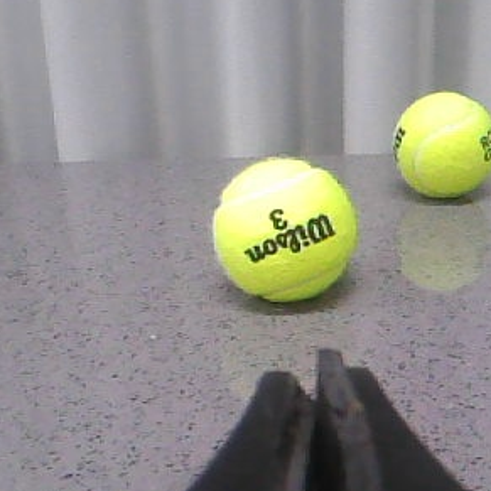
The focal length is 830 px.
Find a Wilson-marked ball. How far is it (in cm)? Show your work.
Location: (287, 228)
Opposite edges: (220, 205), (352, 258)
Size in pixels = √((352 - 220)² + (258 - 205)²) = 142 px
Physical size ≈ 6.6 cm
Distance from the camera = focal length × physical size / size in pixels = 830 × 6.6 / 142 = 38.6 cm
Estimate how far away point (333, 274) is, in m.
0.385
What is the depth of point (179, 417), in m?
0.305
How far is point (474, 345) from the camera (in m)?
0.351
